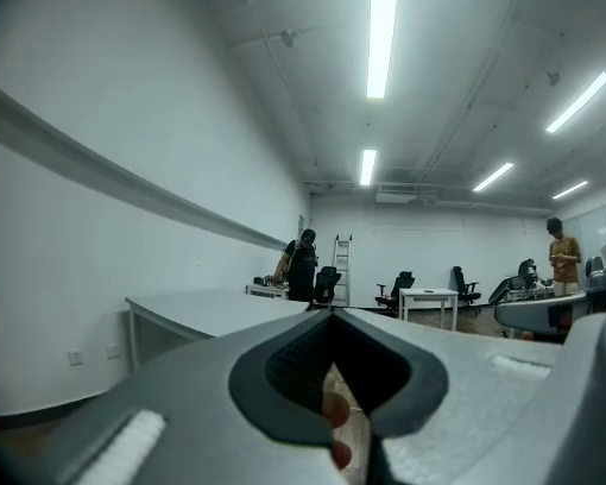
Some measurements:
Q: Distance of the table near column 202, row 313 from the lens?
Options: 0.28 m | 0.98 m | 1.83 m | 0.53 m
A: 0.98 m
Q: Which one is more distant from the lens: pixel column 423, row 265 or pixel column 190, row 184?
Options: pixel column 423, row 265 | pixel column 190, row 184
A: pixel column 423, row 265
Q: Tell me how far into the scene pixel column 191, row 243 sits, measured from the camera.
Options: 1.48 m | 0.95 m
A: 1.48 m
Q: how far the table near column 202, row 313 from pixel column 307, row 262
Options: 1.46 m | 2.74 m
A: 1.46 m
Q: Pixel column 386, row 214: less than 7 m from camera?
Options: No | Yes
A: Yes
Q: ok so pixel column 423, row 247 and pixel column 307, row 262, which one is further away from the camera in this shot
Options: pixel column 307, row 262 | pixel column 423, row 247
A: pixel column 423, row 247
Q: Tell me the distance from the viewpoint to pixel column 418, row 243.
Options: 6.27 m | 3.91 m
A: 3.91 m
